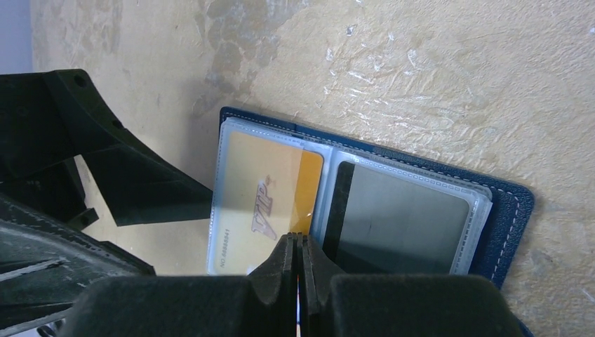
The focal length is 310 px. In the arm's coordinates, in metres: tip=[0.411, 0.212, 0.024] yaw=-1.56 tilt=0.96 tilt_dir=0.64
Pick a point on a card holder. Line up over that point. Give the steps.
Card holder: pixel (513, 200)
Spot straight below the gripper: (304, 225)
Gap right in the picture ≈ 0.085 m
Gap up in the picture ≈ 0.021 m
Picture right, in the arm's axes = (cos(yaw), sin(yaw)) = (cos(-1.56), sin(-1.56)) = (0.011, -1.000)
Picture up, in the arm's axes = (-sin(yaw), cos(yaw)) = (1.000, 0.011)
Move = gap right × picture right + gap up × picture up = 0.085 × (0.011, -1.000) + 0.021 × (1.000, 0.011) = (0.022, -0.085) m
Goal = tip + move = (0.411, 0.212) + (0.022, -0.085) = (0.433, 0.127) m
Distance to move = √(0.022² + (-0.085)²) = 0.088 m
Lined up to begin with (within 0.02 m)? 0.088 ≥ 0.02, so no
